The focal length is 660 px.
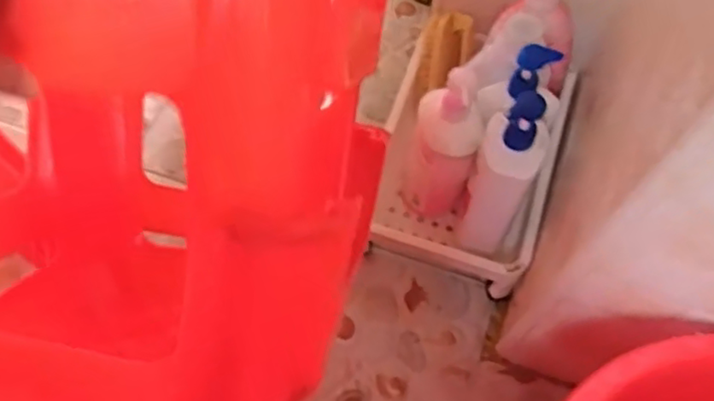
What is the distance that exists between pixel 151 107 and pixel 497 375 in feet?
2.24

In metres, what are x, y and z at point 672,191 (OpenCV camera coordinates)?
(0.222, -0.006, 0.464)

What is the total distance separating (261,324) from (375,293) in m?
0.53

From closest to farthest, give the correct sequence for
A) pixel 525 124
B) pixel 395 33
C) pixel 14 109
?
pixel 525 124 → pixel 14 109 → pixel 395 33

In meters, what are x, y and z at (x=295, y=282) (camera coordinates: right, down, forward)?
(-0.039, 0.053, 0.421)

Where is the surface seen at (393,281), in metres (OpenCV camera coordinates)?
(0.052, 0.117, 0.955)

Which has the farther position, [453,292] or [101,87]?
[453,292]

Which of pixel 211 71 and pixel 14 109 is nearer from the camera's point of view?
pixel 211 71

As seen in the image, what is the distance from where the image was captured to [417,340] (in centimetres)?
92.2

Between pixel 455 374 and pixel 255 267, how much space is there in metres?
0.57

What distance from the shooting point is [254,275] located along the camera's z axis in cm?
41.1

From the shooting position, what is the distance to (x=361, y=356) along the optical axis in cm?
90.6

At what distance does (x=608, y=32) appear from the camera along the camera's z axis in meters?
0.91

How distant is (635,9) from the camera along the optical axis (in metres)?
0.86

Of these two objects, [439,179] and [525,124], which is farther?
[439,179]

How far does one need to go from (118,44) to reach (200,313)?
17.4 cm

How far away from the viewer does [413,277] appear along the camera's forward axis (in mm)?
961

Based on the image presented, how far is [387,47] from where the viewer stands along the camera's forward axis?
1.16 meters

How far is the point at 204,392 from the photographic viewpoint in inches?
17.14

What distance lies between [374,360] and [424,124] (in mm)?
332

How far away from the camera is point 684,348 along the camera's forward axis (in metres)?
0.56

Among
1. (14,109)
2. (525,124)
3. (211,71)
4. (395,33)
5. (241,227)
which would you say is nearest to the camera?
(241,227)

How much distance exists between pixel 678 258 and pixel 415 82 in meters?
0.54
